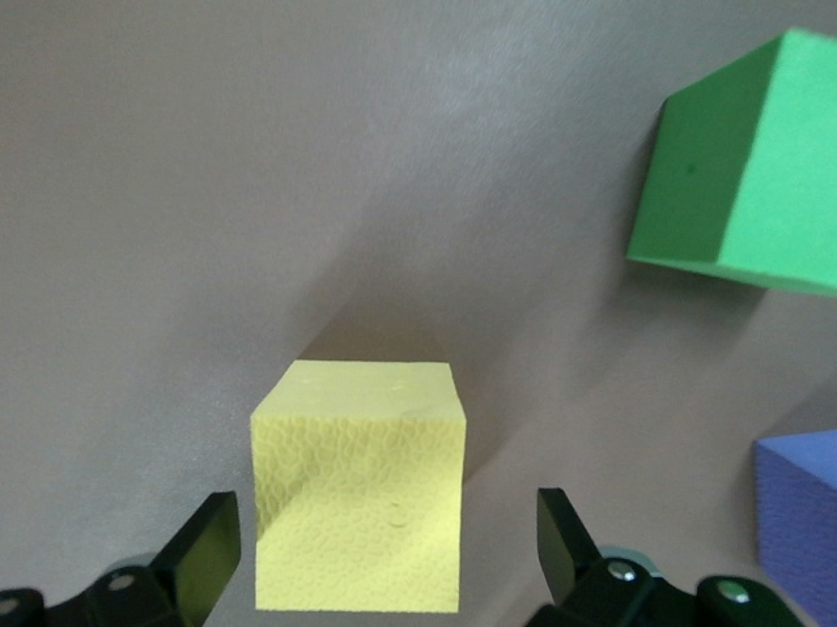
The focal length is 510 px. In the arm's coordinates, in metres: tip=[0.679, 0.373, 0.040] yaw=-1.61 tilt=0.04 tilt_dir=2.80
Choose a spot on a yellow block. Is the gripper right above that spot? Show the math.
Yellow block: at (358, 440)
Spot straight below the gripper: (388, 499)
Offset right in the image ≈ -0.005 m
Offset up in the image ≈ 0.029 m
Image right, in the arm's axes = (cos(yaw), sin(yaw)) = (cos(-1.61), sin(-1.61)) = (-0.039, -0.999)
Image up, in the arm's axes = (-sin(yaw), cos(yaw)) = (0.999, -0.039)
Move = offset right × image right + offset up × image up = -0.005 × (-0.039, -0.999) + 0.029 × (0.999, -0.039) = (0.029, 0.004) m
New position = tip + move = (0.679, 0.373) + (0.029, 0.004) = (0.708, 0.377) m
Distance to move = √(0.029² + 0.004²) = 0.029 m
Lined up (within 0.02 m)? 0.029 ≥ 0.02, so no
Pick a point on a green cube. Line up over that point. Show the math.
Green cube: at (739, 195)
Spot straight below the gripper: (388, 499)
Offset right in the image ≈ 0.097 m
Offset up in the image ≈ 0.094 m
Image right, in the arm's axes = (cos(yaw), sin(yaw)) = (cos(-1.61), sin(-1.61)) = (-0.039, -0.999)
Image up, in the arm's axes = (-sin(yaw), cos(yaw)) = (0.999, -0.039)
Move = offset right × image right + offset up × image up = 0.097 × (-0.039, -0.999) + 0.094 × (0.999, -0.039) = (0.090, -0.101) m
New position = tip + move = (0.679, 0.373) + (0.090, -0.101) = (0.769, 0.272) m
Distance to move = √(0.090² + (-0.101)²) = 0.135 m
Lined up before moving (within 0.02 m)? 0.135 ≥ 0.02, so no
